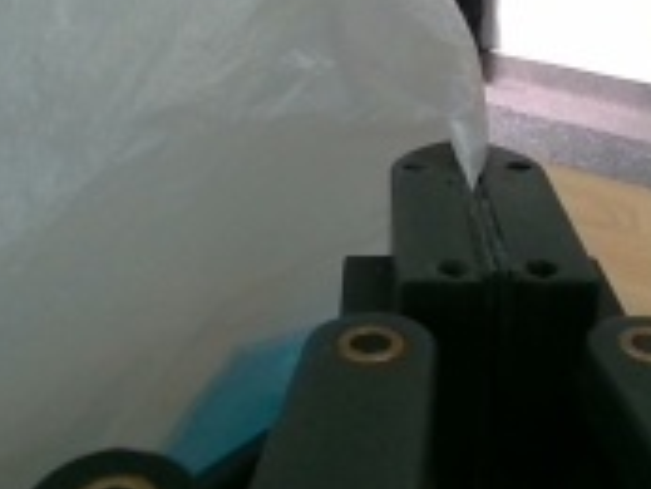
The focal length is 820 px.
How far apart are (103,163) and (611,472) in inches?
4.32

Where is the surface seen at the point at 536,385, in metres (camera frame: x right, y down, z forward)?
(0.021, 0.014, 0.081)

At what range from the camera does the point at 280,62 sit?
15.0 centimetres

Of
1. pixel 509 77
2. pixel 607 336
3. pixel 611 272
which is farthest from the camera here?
pixel 509 77

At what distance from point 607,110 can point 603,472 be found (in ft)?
6.438

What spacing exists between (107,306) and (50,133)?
3.5cm

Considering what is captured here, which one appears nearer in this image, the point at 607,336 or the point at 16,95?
the point at 607,336

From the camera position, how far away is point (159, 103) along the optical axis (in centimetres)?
15.2

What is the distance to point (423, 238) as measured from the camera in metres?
0.089

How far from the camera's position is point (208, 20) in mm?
154

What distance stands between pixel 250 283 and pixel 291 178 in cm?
2.3

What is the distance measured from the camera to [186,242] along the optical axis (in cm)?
15.7

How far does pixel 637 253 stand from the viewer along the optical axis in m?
0.471

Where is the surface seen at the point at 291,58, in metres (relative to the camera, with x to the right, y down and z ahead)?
(-0.006, -0.034, 0.149)

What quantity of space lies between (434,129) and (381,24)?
0.85 inches

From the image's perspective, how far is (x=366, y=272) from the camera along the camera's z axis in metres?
0.094

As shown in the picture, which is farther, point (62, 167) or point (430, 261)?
point (62, 167)

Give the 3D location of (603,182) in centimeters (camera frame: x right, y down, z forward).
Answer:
(18.8, -4.2, 53.7)

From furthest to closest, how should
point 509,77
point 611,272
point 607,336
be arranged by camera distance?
1. point 509,77
2. point 611,272
3. point 607,336

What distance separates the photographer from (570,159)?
69.02 inches

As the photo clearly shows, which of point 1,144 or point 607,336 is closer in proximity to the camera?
point 607,336

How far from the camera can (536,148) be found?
181.5 centimetres
